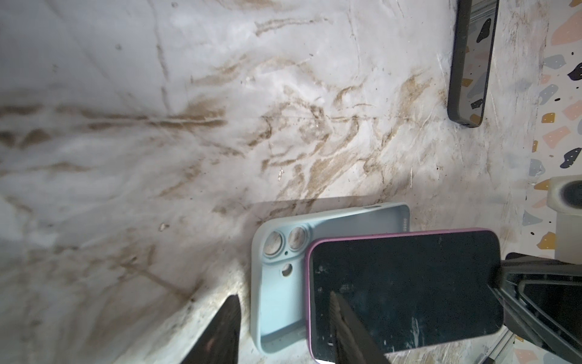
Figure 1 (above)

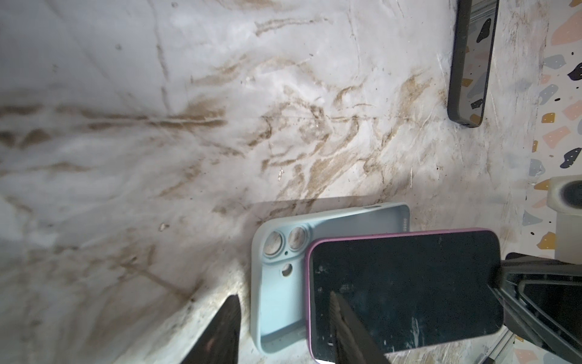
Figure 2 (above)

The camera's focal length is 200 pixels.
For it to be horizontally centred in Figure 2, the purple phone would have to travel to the left.
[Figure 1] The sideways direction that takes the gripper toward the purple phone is right.
